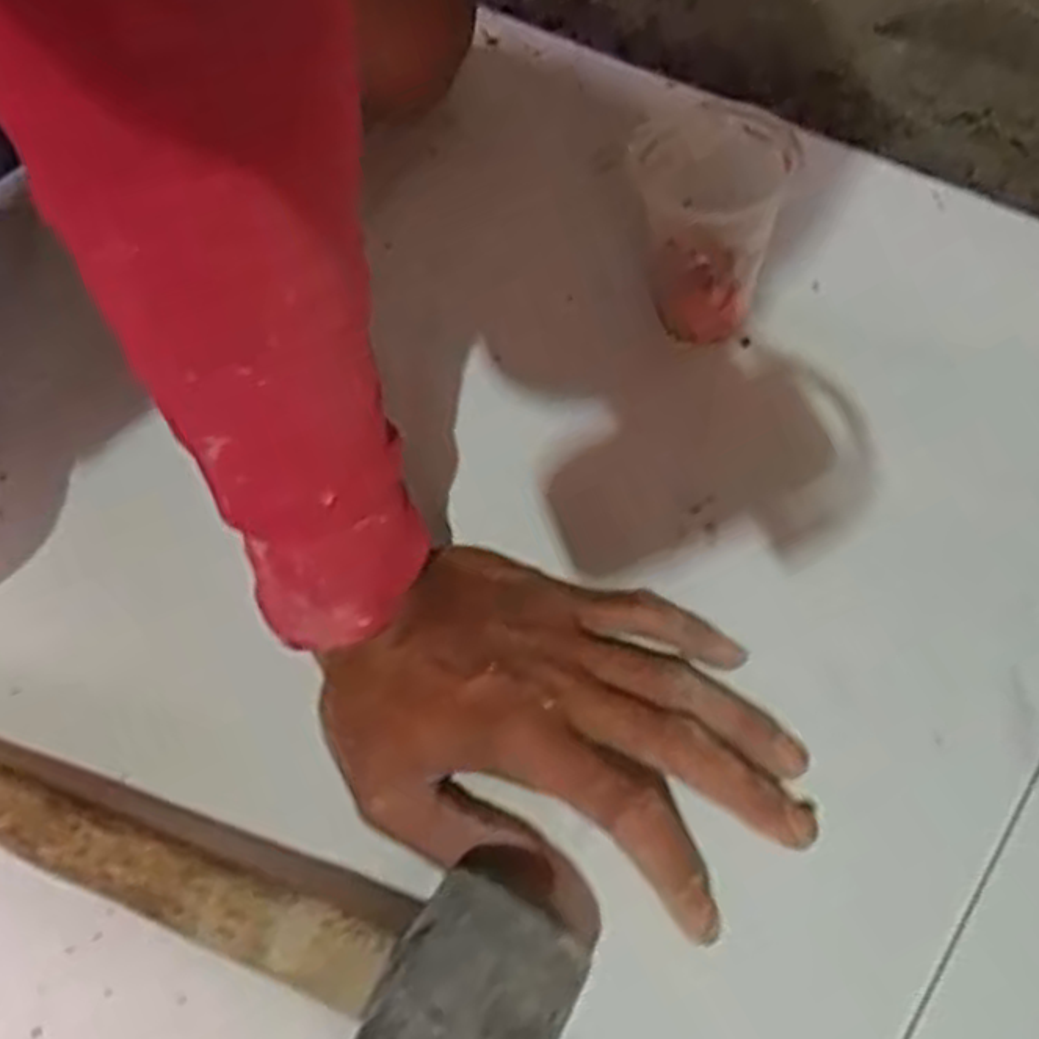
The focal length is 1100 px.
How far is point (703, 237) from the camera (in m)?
0.470
